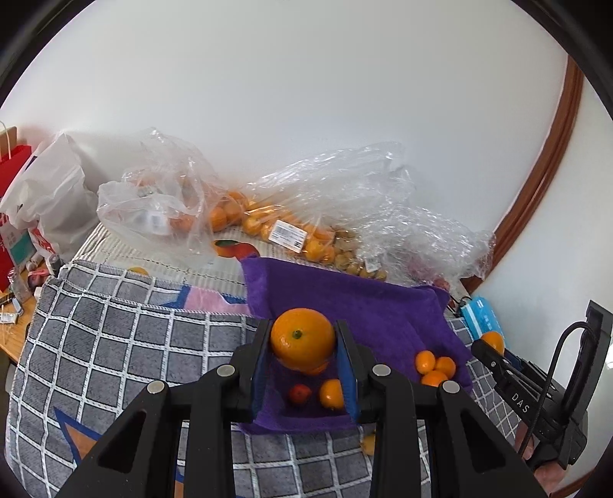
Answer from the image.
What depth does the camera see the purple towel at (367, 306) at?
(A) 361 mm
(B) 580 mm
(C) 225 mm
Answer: (A)
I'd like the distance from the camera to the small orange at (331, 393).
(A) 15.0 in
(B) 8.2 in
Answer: (B)
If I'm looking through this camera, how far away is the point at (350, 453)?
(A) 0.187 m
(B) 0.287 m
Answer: (A)
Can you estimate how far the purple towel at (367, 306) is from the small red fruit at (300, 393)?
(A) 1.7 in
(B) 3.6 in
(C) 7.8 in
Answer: (C)
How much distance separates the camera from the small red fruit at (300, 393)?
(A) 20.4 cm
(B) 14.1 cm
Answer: (A)
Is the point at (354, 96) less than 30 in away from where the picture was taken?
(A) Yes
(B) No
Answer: (A)
